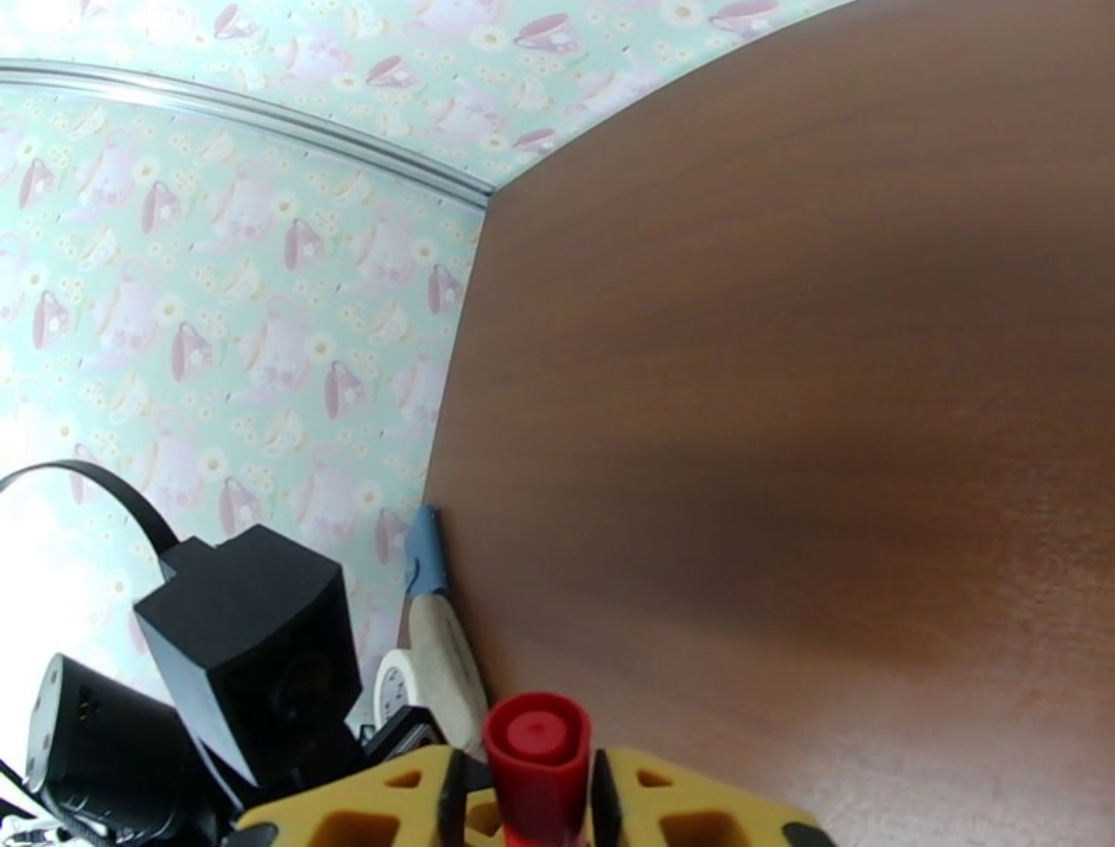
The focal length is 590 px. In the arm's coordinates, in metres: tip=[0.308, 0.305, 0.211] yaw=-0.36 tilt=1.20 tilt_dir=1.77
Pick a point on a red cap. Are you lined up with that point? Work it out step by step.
Red cap: at (535, 733)
Going straight down, the gripper lands at: (557, 756)
Gap right in the picture ≈ 0.008 m (as if seen from straight overhead; perspective puts the point's pixel left of the landing spot)
Gap up in the picture ≈ 0.004 m
Picture right, in the arm's axes = (cos(yaw), sin(yaw)) = (cos(-0.36), sin(-0.36)) = (0.936, -0.352)
Picture up, in the arm's axes = (-sin(yaw), cos(yaw)) = (0.352, 0.936)
Move = gap right * picture right + gap up * picture up = 0.008 * (0.936, -0.352) + 0.004 * (0.352, 0.936) = (0.009, 0.001) m
Target = tip + move = (0.308, 0.305) + (0.009, 0.001) = (0.317, 0.306) m
Length of the move = sqrt(0.009^2 + 0.001^2) = 0.009 m
Lined up (within 0.02 m)? 0.009 < 0.02, so yes
